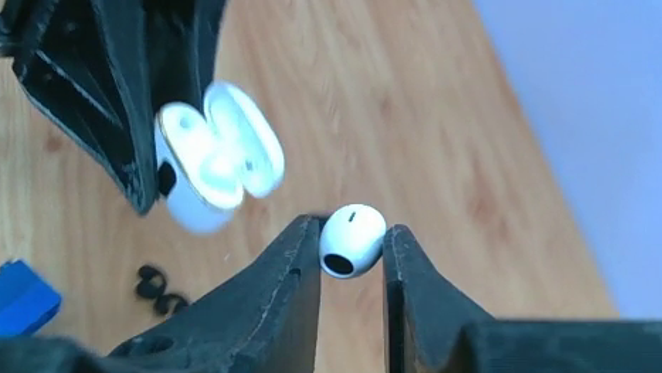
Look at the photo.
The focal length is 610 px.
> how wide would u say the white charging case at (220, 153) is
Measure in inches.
About 2.0 in, judging by the image.
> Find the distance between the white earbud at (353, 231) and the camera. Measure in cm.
Roughly 13.8 cm from the viewpoint.
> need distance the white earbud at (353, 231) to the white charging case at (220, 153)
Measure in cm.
It's about 12.9 cm.
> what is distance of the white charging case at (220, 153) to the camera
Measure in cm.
That's 25.2 cm.
